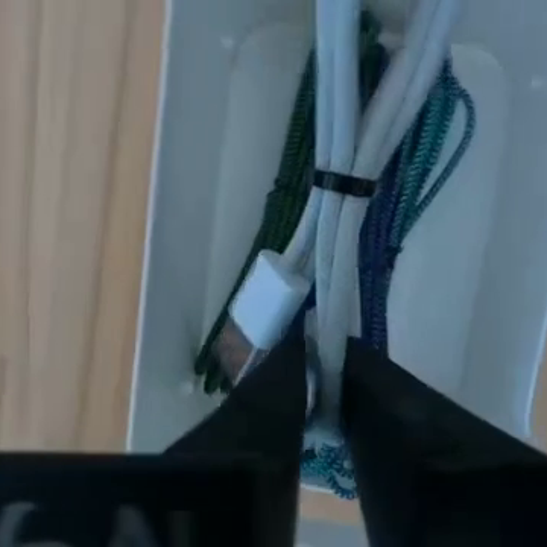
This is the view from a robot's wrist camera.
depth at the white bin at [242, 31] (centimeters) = 20
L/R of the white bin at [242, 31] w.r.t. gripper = left
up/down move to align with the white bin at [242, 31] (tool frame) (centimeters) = up by 8
